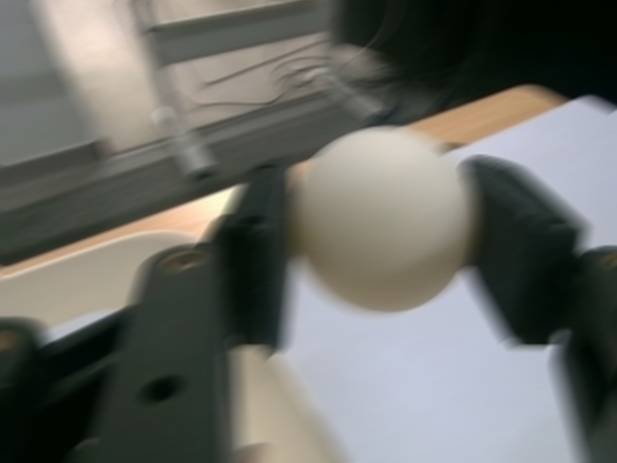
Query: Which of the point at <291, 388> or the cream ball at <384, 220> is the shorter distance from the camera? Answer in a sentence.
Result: The cream ball at <384, 220> sits closer.
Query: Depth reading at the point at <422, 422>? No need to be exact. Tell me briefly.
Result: Looks like 0.27 meters.
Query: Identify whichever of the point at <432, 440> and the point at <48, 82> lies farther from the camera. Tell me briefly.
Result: Looks like the point at <48, 82>.
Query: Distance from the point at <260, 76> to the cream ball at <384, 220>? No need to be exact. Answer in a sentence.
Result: I'd say 2.31 meters.
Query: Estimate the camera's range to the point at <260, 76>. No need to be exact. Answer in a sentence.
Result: The depth is 2.25 meters.
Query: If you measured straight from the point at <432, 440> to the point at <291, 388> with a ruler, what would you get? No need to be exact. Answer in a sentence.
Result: I'd say 0.16 meters.
